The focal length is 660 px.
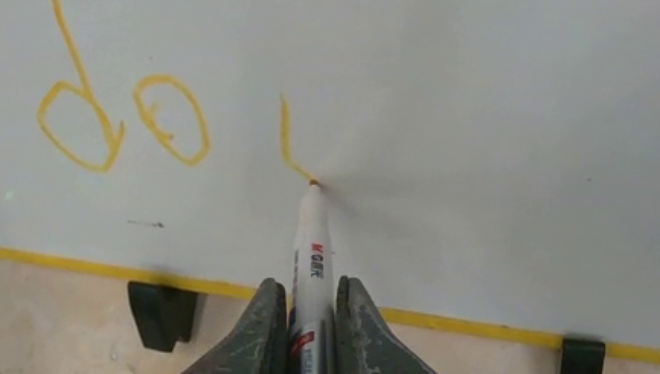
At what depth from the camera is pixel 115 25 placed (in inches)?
7.76

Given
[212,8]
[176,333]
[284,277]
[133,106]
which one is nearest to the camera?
[212,8]

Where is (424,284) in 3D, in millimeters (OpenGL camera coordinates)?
(32, -33, -219)

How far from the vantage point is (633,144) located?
0.170m

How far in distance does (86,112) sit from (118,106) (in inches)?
0.53

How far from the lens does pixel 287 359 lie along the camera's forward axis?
113mm

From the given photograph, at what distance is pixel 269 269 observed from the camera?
23.6cm

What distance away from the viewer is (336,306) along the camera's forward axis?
13.4 centimetres

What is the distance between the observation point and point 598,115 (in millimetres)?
169

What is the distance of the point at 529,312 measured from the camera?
0.212 m

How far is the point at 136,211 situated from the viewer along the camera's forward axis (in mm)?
239

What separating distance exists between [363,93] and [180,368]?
0.487ft

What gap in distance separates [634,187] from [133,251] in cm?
17.6

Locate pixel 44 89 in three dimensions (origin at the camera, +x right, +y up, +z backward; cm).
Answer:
(-9.4, 3.2, -21.9)

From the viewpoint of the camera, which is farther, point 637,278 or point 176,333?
point 176,333

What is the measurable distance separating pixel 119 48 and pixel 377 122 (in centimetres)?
8.2

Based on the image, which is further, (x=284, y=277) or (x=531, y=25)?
(x=284, y=277)

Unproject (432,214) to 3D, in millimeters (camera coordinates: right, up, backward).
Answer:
(31, -9, -202)

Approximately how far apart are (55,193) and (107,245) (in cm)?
2.7

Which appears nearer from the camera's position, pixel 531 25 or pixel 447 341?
pixel 531 25

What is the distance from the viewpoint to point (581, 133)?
17.3 cm

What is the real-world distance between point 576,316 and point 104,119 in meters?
0.166

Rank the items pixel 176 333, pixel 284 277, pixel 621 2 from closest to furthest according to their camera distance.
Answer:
pixel 621 2
pixel 284 277
pixel 176 333
